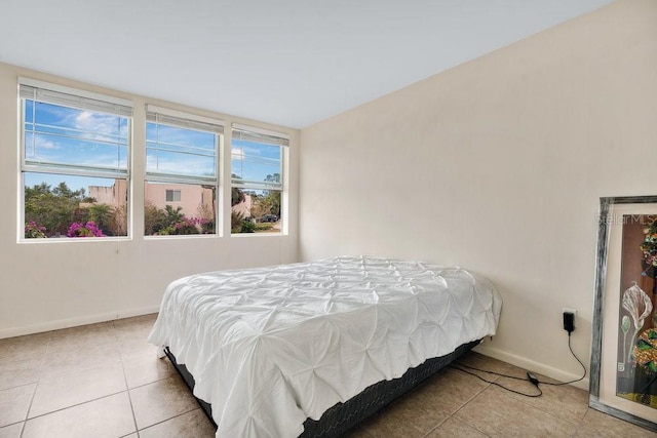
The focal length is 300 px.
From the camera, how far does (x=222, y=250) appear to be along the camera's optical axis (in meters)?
4.05

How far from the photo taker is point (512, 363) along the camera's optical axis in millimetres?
2363

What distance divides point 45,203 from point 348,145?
3303 mm

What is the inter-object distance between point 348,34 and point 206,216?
9.36 ft

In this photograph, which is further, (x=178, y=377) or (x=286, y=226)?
(x=286, y=226)

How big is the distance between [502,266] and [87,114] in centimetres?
431

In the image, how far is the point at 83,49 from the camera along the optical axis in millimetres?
2498

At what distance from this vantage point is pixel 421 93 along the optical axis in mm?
3039

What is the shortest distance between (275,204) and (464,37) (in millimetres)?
3235

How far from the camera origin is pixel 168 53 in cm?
254

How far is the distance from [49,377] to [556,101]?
4.05m

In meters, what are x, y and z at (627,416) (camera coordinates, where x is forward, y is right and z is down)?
(1.71, 1.68, 1.11)

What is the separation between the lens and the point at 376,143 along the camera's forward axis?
3508 mm

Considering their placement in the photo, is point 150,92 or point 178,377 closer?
point 178,377

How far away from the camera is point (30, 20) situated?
2.13 metres

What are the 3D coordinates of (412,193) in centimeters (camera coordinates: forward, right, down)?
(312, 86, -26)

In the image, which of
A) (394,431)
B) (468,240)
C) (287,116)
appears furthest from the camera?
(287,116)

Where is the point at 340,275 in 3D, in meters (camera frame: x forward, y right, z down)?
(2.48, 0.10, 0.46)

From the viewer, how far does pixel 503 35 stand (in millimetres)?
2295

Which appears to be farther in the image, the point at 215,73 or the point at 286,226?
the point at 286,226

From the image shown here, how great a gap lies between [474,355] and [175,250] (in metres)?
3.38

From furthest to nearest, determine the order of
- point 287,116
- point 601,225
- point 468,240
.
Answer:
point 287,116 > point 468,240 > point 601,225

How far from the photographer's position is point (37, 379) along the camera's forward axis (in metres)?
2.10
